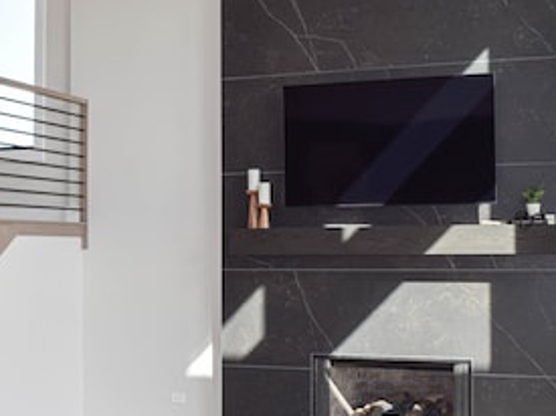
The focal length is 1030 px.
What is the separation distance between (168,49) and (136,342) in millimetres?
2113

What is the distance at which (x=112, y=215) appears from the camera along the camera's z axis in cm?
749

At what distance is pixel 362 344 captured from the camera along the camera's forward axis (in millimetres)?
6618

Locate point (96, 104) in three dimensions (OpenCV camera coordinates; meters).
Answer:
(-1.34, -0.77, 7.58)

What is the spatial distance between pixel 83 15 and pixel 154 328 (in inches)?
94.0

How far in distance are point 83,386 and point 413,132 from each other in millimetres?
3035

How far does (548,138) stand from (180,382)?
3001 millimetres

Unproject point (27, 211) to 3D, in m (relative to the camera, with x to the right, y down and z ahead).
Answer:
(-1.90, 0.02, 7.79)

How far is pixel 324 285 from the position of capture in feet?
22.1

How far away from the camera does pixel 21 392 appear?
6.76 metres

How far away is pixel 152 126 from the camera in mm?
7415

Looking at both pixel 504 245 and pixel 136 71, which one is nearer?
pixel 504 245

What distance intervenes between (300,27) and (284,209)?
1.23 m

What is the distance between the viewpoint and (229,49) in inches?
280

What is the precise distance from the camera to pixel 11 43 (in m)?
8.17

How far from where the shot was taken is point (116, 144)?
24.6ft

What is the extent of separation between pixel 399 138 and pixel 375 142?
0.16 metres

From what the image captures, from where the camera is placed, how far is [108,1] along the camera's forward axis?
7.60 metres

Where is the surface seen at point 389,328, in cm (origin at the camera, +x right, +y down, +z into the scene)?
(71, 77, 656)

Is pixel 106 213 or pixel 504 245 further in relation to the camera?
pixel 106 213
